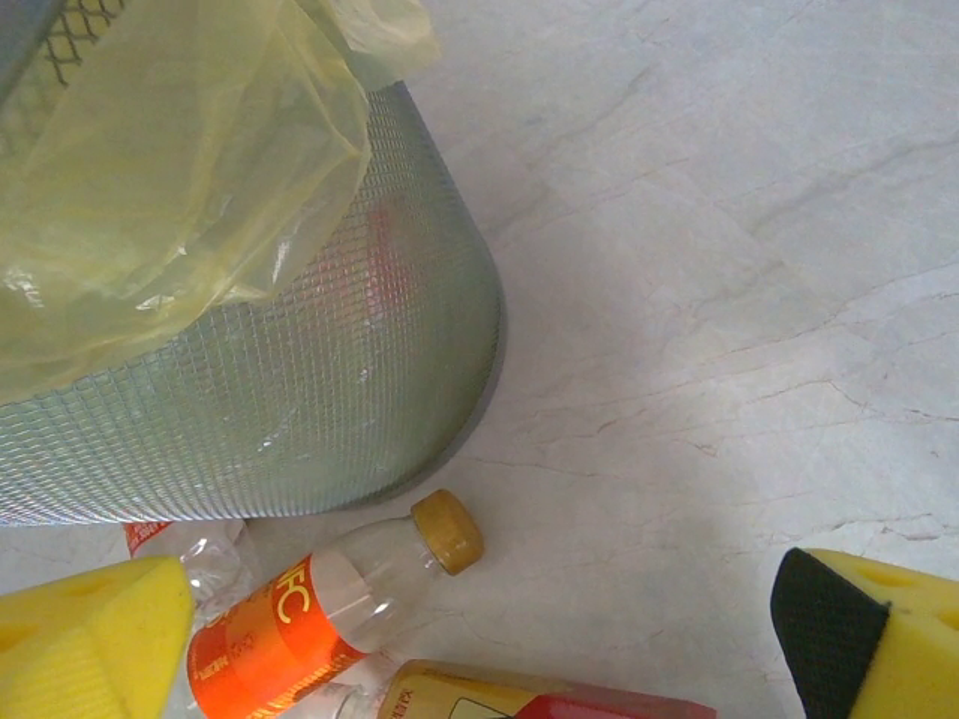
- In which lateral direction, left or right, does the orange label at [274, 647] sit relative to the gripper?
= left
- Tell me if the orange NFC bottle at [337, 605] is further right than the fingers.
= no
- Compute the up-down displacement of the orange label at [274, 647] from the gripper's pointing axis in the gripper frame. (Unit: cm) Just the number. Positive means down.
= 16.7
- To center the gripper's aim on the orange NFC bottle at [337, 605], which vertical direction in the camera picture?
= down
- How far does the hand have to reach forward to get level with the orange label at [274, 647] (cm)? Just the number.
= 11.6
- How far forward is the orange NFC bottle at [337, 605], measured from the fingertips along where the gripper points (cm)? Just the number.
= 12.7
